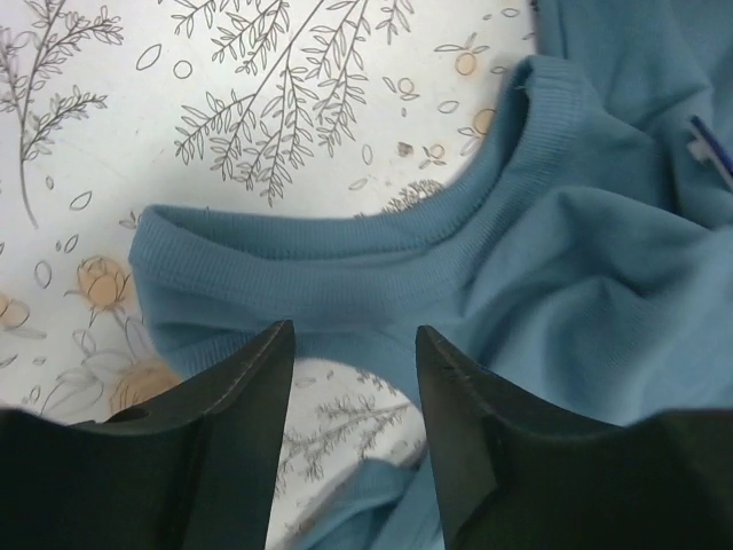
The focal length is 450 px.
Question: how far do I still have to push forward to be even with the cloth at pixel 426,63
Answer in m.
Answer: 0.095 m.

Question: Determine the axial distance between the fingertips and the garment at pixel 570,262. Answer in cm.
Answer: 3.1 cm.

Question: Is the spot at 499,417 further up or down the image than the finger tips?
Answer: Down.

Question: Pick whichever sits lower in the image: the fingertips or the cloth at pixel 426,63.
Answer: The fingertips.

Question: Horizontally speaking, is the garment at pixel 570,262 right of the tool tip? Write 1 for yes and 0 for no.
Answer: 1

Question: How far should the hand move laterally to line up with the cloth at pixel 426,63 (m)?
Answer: Right: 0.028 m.

